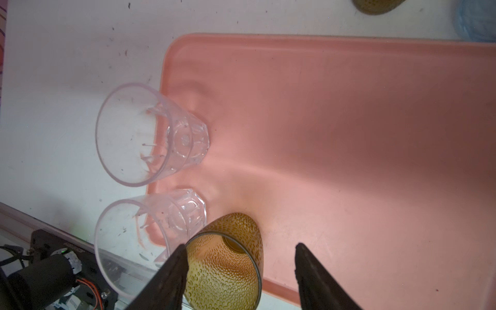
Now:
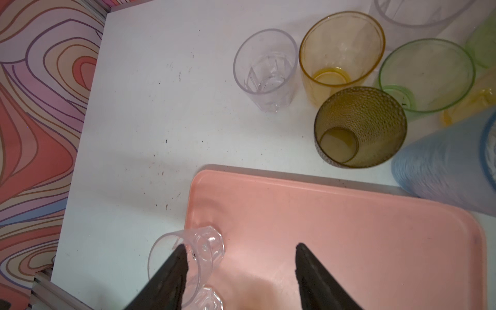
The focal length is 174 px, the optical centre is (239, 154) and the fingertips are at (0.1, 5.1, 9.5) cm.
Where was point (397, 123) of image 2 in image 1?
out of view
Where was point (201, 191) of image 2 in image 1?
[179, 72]
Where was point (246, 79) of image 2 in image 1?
out of view
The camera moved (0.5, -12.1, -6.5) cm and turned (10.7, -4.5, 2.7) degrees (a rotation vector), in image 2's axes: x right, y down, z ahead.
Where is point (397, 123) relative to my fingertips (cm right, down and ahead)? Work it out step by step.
Match in image 1: out of view, so can't triangulate
Estimated depth ≈ 16.3 cm
Right of the camera = (x - centre x) × depth / focal length = (397 - 239) × 16.3 / 174 = 14.8 cm
Down from the camera = (y - centre y) × depth / focal length = (123 - 154) × 16.3 / 174 = -2.9 cm
Offset = (right, down, depth) - fingertips = (14.8, -2.9, 16.3) - (0.1, 5.1, 9.5) = (14.7, -8.0, 6.8) cm
Between the fingers? no
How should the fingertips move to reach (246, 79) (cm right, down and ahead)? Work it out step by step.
Match in image 1: out of view, so can't triangulate
Estimated depth ≈ 25.7 cm
Right of the camera ≈ 1.1 cm
Down from the camera ≈ -10.4 cm
Offset = (right, down, depth) - fingertips = (1.1, -10.4, 25.7) - (0.1, 5.1, 9.5) = (1.0, -15.5, 16.2) cm
Between the fingers? no
